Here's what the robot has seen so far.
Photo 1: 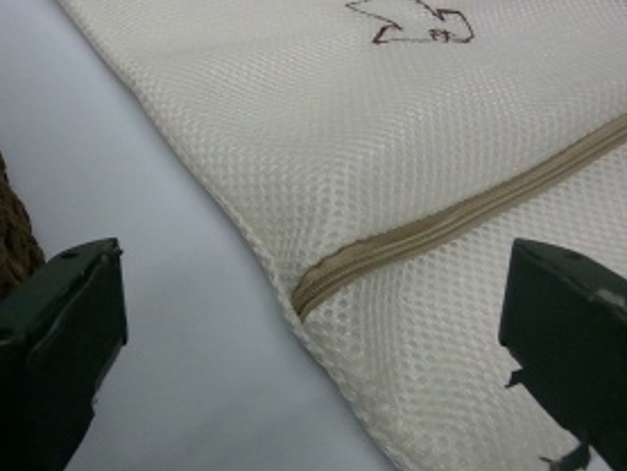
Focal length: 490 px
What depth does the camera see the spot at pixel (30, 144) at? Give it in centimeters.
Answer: 19.5 centimeters
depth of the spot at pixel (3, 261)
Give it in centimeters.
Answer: 9.7 centimeters
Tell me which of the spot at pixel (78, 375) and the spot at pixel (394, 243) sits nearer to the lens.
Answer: The spot at pixel (78, 375)
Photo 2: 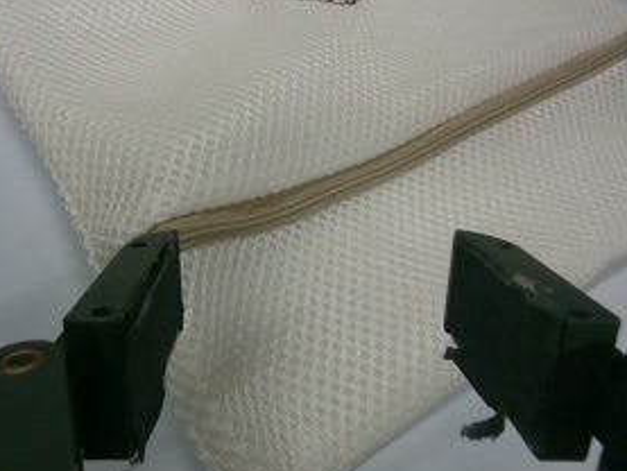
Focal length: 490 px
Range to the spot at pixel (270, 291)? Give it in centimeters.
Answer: 14.9 centimeters
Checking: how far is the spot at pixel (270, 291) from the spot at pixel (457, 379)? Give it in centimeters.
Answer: 6.1 centimeters
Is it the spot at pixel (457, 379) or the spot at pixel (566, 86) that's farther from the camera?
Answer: The spot at pixel (566, 86)
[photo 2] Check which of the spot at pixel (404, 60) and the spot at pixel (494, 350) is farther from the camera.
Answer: The spot at pixel (404, 60)
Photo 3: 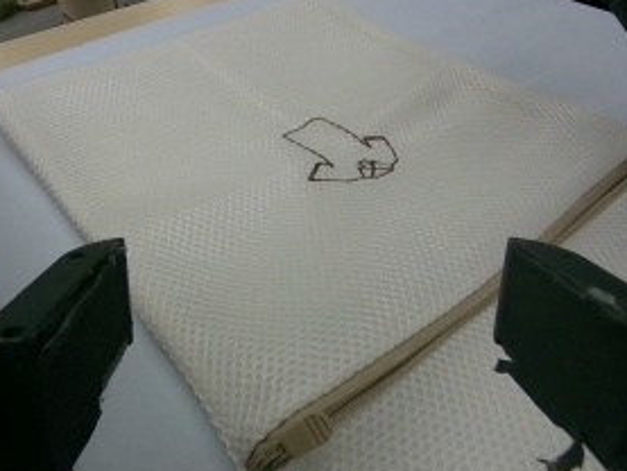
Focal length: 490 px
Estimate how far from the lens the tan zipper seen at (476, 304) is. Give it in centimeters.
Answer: 22.8 centimeters
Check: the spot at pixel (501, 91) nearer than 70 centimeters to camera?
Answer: Yes
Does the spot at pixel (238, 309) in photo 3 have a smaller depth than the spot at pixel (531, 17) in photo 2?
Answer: Yes
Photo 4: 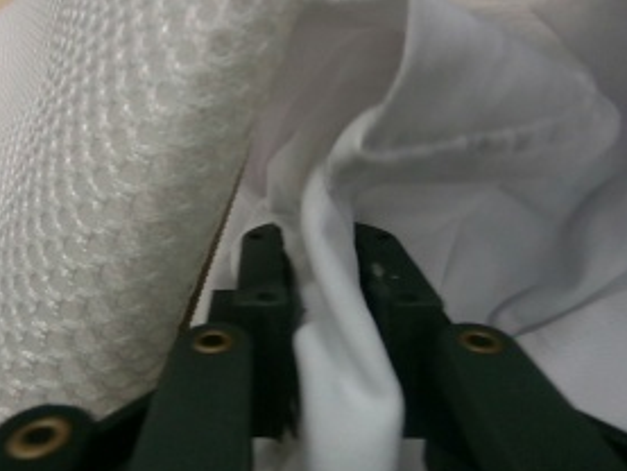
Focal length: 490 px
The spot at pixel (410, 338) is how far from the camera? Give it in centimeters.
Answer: 7.5 centimeters
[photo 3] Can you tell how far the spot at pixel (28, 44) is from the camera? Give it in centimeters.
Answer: 39.6 centimeters
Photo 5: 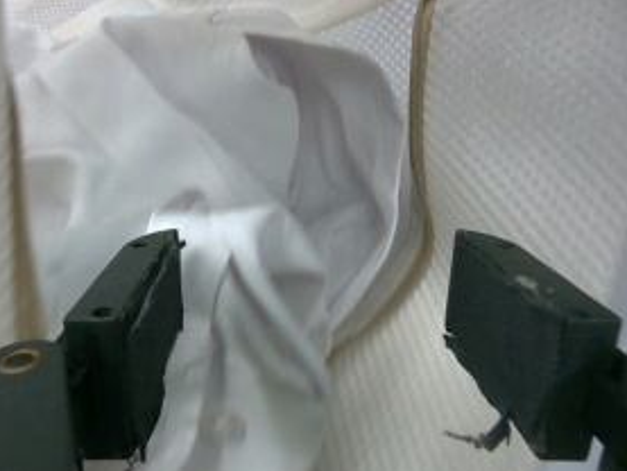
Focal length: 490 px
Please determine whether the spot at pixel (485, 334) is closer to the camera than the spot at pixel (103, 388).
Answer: No
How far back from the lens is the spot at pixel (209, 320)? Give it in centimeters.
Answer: 11.2 centimeters
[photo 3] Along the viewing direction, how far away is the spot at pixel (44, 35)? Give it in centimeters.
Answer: 40.8 centimeters
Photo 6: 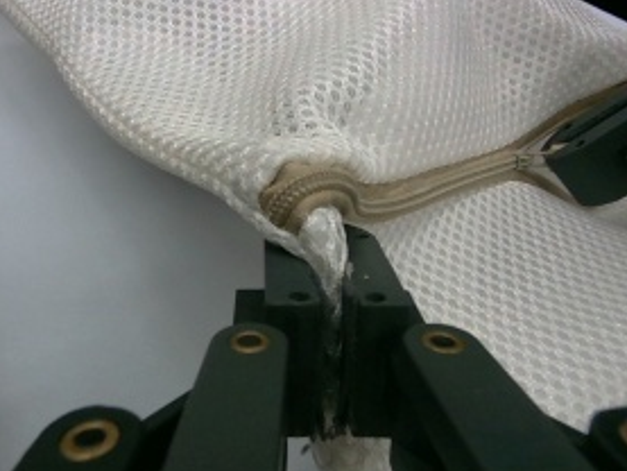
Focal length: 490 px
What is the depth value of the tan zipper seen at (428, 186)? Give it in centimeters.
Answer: 15.6 centimeters
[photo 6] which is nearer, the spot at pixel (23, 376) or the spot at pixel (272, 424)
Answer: The spot at pixel (272, 424)
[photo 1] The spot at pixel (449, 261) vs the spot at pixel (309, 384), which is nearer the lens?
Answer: The spot at pixel (309, 384)
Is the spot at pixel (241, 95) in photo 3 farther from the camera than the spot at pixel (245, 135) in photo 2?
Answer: Yes
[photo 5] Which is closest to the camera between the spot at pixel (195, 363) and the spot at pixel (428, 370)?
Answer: The spot at pixel (195, 363)
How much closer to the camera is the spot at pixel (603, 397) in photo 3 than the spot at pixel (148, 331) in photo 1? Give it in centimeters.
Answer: 7.3 centimeters
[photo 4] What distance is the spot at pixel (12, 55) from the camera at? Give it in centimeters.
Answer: 26.7 centimeters
